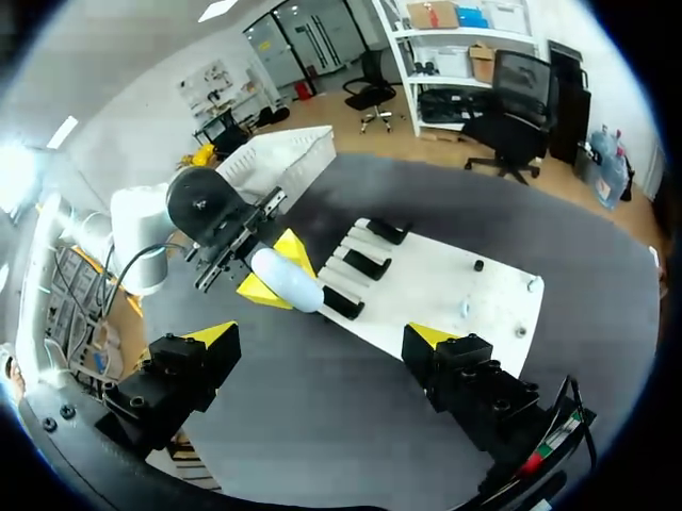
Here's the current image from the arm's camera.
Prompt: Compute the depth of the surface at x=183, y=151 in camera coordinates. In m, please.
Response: 3.103 meters

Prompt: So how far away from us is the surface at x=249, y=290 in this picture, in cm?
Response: 16.3 centimeters

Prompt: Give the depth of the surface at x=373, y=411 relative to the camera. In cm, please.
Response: 19.3 centimeters

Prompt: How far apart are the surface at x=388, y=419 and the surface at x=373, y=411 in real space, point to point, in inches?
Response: 0.8 inches

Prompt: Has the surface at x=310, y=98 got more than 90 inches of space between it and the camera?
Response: yep

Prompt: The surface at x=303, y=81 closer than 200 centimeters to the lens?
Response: nope

